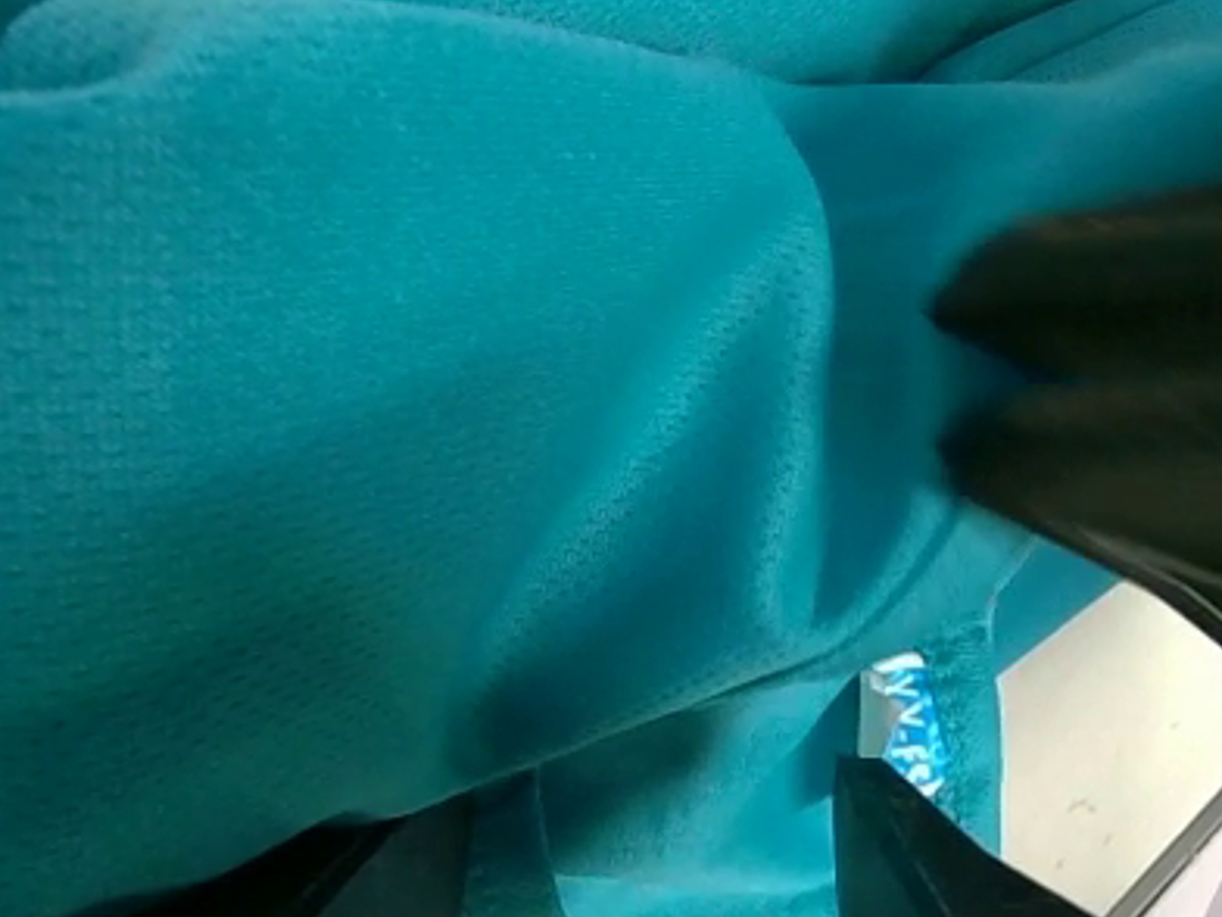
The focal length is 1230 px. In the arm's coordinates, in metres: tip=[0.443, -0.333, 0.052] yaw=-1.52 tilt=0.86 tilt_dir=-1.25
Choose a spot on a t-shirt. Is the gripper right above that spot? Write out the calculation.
T-shirt: at (279, 447)
Going straight down, the gripper lands at: (635, 777)
Gap right in the picture ≈ -0.038 m
Gap up in the picture ≈ 0.064 m
Picture right, in the arm's axes = (cos(yaw), sin(yaw)) = (cos(-1.52), sin(-1.52)) = (0.051, -0.999)
Picture up, in the arm's axes = (-sin(yaw), cos(yaw)) = (0.999, 0.051)
Move = gap right * picture right + gap up * picture up = -0.038 * (0.051, -0.999) + 0.064 * (0.999, 0.051) = (0.062, 0.041) m
Target = tip + move = (0.443, -0.333) + (0.062, 0.041) = (0.505, -0.292) m
Distance to move = sqrt(0.062^2 + 0.041^2) = 0.074 m
Lined up (within 0.02 m)? 0.074 >= 0.02, so no
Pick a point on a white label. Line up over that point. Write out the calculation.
White label: at (927, 722)
Going straight down, the gripper lands at: (635, 777)
Gap right in the picture ≈ 0.059 m
Gap up in the picture ≈ -0.027 m (as if seen from straight overhead; perspective puts the point's pixel above the landing spot)
Picture right, in the arm's axes = (cos(yaw), sin(yaw)) = (cos(-1.52), sin(-1.52)) = (0.051, -0.999)
Picture up, in the arm's axes = (-sin(yaw), cos(yaw)) = (0.999, 0.051)
Move = gap right * picture right + gap up * picture up = 0.059 * (0.051, -0.999) + (-0.027) * (0.999, 0.051) = (-0.024, -0.060) m
Target = tip + move = (0.443, -0.333) + (-0.024, -0.060) = (0.419, -0.393) m
Distance to move = sqrt((-0.024)^2 + (-0.060)^2) = 0.065 m
Lined up before moving (within 0.02 m)? 0.065 >= 0.02, so no
